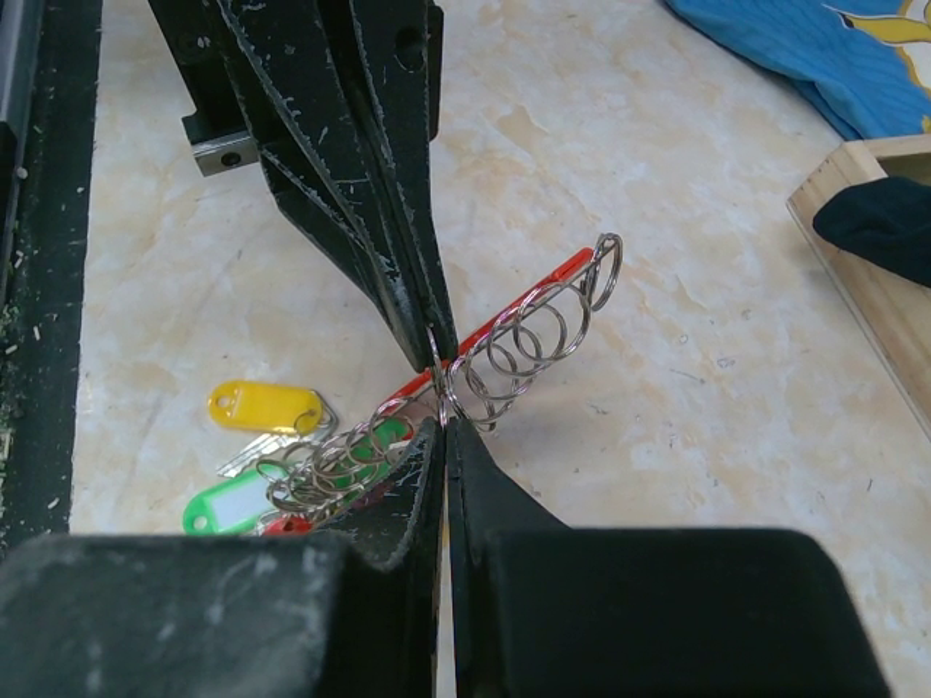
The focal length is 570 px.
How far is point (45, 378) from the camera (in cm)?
25.6
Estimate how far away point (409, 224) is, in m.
0.145
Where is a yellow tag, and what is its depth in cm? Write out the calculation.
Pixel: (250, 406)
Edges: (208, 401), (323, 413)
Size in pixels = sqrt((323 - 208)^2 + (413 - 401)^2) = 116 px
True size: about 5.0 cm
Depth = focal length * true size / size in pixels = 570 * 5.0 / 116 = 24.6 cm
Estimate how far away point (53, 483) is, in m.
0.237
